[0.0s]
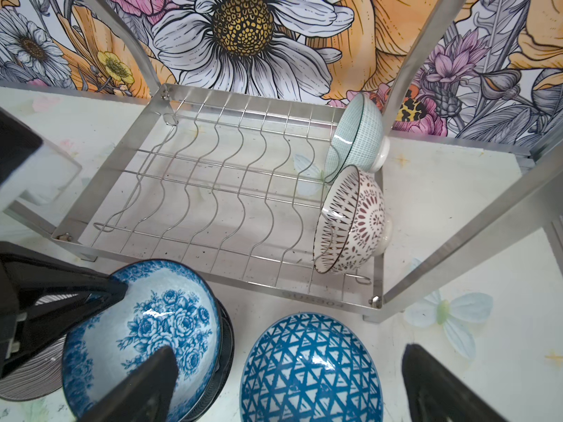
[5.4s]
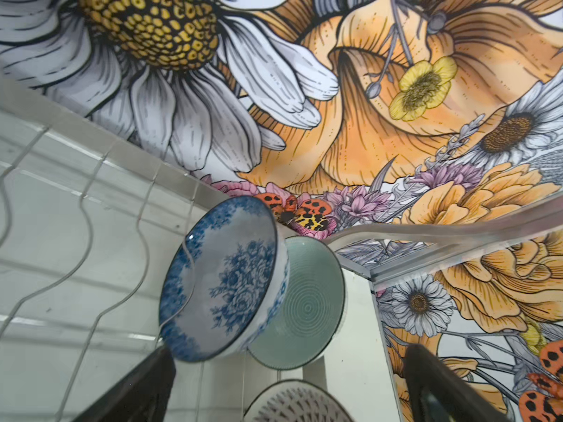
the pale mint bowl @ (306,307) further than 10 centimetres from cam yes
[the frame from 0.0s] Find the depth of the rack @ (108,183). 33.4 centimetres
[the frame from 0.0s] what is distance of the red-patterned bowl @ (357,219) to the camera 20.1 centimetres
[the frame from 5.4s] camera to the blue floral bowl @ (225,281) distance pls 20.6 centimetres
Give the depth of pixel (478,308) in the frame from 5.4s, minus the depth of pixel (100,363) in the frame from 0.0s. 21.6 centimetres
